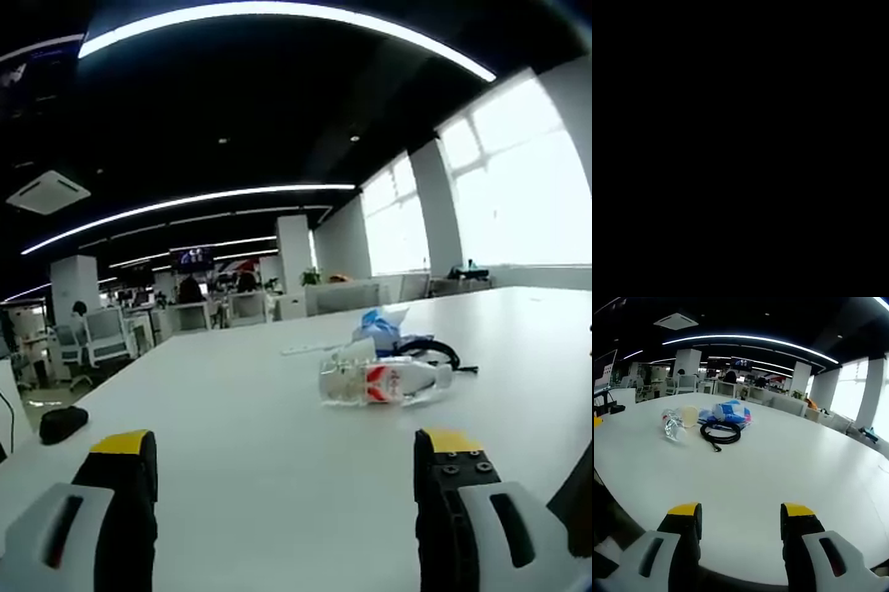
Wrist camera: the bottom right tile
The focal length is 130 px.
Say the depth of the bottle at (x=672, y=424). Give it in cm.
Its depth is about 32.0 centimetres.

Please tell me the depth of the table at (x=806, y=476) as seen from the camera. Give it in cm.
Close to 30.1 centimetres.

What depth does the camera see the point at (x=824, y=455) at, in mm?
Depth: 444 millimetres.

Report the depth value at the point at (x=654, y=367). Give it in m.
Depth: 3.899 metres.

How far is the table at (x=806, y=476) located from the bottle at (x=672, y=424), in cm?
Around 38.6 centimetres, point to point.

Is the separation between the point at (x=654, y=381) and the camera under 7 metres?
yes

